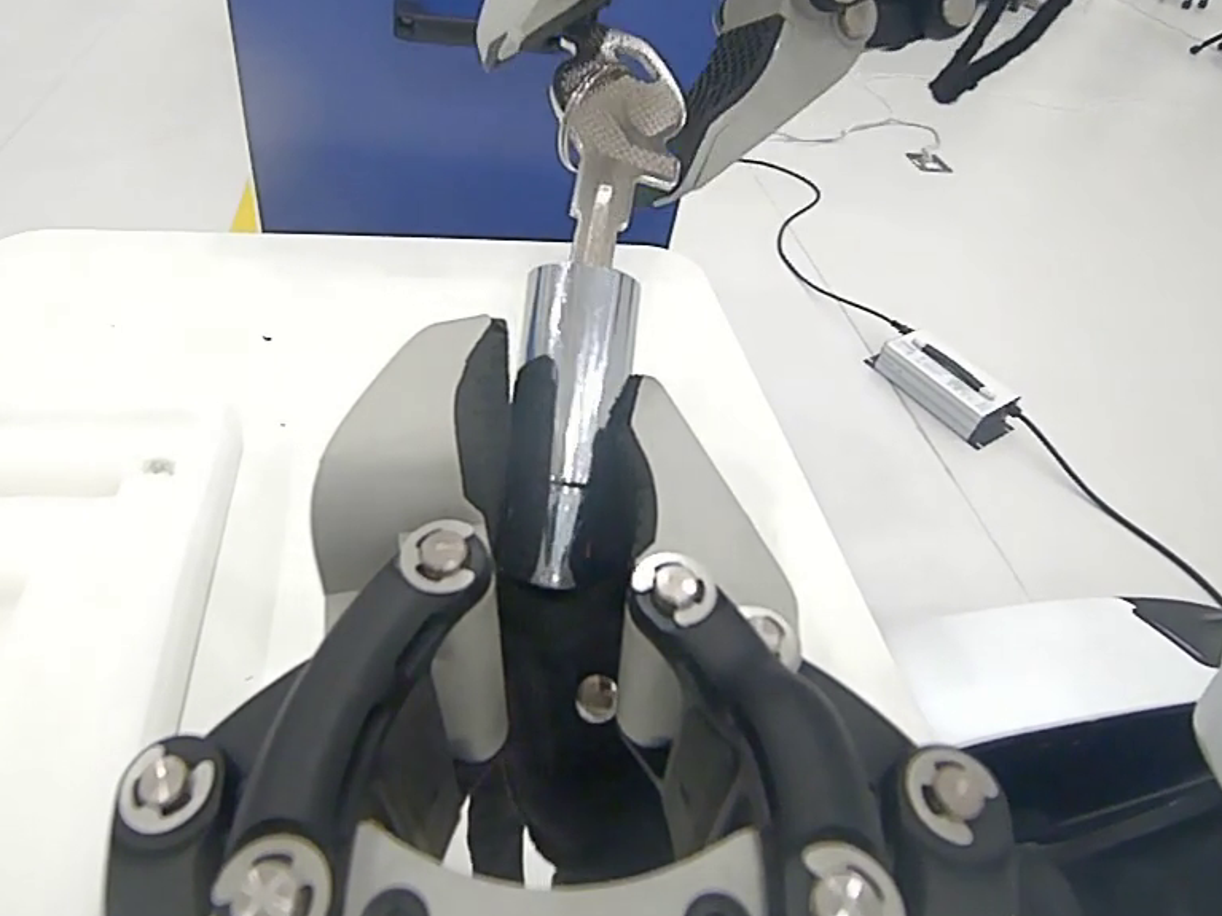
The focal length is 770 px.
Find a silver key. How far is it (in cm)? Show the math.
Pixel: (623, 101)
Endpoints: (615, 30), (629, 217)
Span in the image = sqrt((629 - 615)^2 + (217 - 30)^2) = 188 px
True span ≈ 3.0 cm
Distance = focal length * true span / span in the image = 770 * 3.0 / 188 = 12.3 cm
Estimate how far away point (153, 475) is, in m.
0.407
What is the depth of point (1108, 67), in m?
3.514
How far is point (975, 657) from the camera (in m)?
0.737
